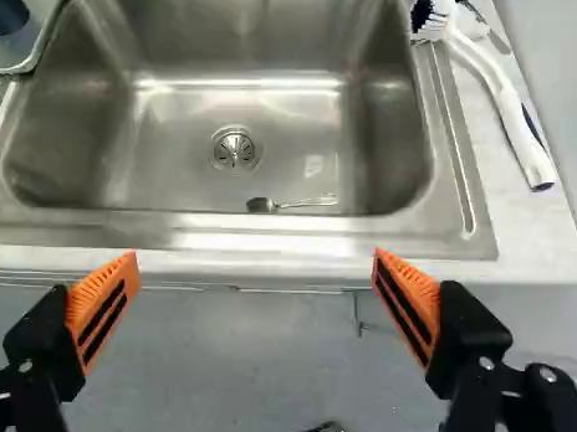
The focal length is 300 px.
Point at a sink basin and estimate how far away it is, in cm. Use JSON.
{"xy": [187, 93], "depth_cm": 65.5}
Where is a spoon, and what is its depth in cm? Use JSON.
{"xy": [331, 201], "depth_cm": 55.7}
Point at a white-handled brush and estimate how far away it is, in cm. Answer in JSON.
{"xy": [433, 19], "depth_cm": 37.0}
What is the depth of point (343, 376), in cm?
101.9
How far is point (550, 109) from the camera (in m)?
0.349
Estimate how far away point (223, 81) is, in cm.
65.4
